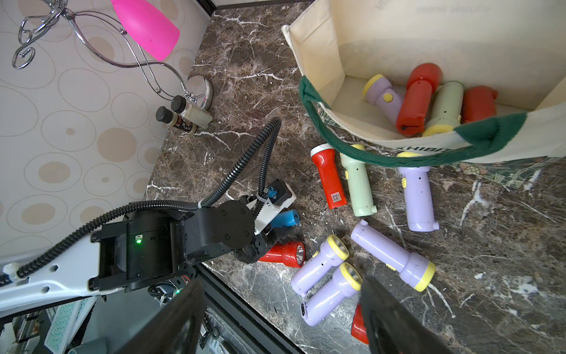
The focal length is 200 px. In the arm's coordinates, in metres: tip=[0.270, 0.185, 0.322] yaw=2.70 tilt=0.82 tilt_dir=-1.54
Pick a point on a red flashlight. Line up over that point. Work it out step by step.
Red flashlight: pixel (323, 154)
Where the gripper would land: (356, 244)
Gap right in the image ≈ -0.043 m
Gap up in the image ≈ 0.157 m
Image right, in the arm's axes = (cos(yaw), sin(yaw)) = (cos(2.70), sin(2.70)) = (-0.904, 0.427)
Image up, in the arm's axes = (-sin(yaw), cos(yaw)) = (-0.427, -0.904)
Move = gap right × image right + gap up × image up = -0.043 × (-0.904, 0.427) + 0.157 × (-0.427, -0.904) = (-0.028, -0.160) m
Target = tip + move = (0.270, 0.185) + (-0.028, -0.160) = (0.242, 0.025) m
Length of the move = √((-0.028)² + (-0.160)²) = 0.162 m
Lined up to begin with (within 0.02 m)? 0.162 ≥ 0.02, so no
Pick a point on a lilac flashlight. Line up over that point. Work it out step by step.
Lilac flashlight: pixel (345, 284)
Where the gripper would land: (356, 244)
Gap right in the image ≈ -0.018 m
Gap up in the image ≈ -0.057 m
Image right, in the arm's axes = (cos(yaw), sin(yaw)) = (cos(2.70), sin(2.70)) = (-0.904, 0.427)
Image up, in the arm's axes = (-sin(yaw), cos(yaw)) = (-0.427, -0.904)
Move = gap right × image right + gap up × image up = -0.018 × (-0.904, 0.427) + (-0.057) × (-0.427, -0.904) = (0.041, 0.044) m
Target = tip + move = (0.270, 0.185) + (0.041, 0.044) = (0.311, 0.229) m
Length of the move = √(0.041² + 0.044²) = 0.060 m
Lined up to begin with (within 0.02 m)? 0.060 ≥ 0.02, so no
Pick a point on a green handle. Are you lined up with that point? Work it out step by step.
Green handle: pixel (490, 133)
Where the gripper would land: (356, 244)
Gap right in the image ≈ 0.121 m
Gap up in the image ≈ 0.088 m
Image right, in the arm's axes = (cos(yaw), sin(yaw)) = (cos(2.70), sin(2.70)) = (-0.904, 0.427)
Image up, in the arm's axes = (-sin(yaw), cos(yaw)) = (-0.427, -0.904)
Move = gap right × image right + gap up × image up = 0.121 × (-0.904, 0.427) + 0.088 × (-0.427, -0.904) = (-0.147, -0.028) m
Target = tip + move = (0.270, 0.185) + (-0.147, -0.028) = (0.123, 0.157) m
Length of the move = √((-0.147)² + (-0.028)²) = 0.150 m
Lined up (within 0.02 m)? 0.150 ≥ 0.02, so no
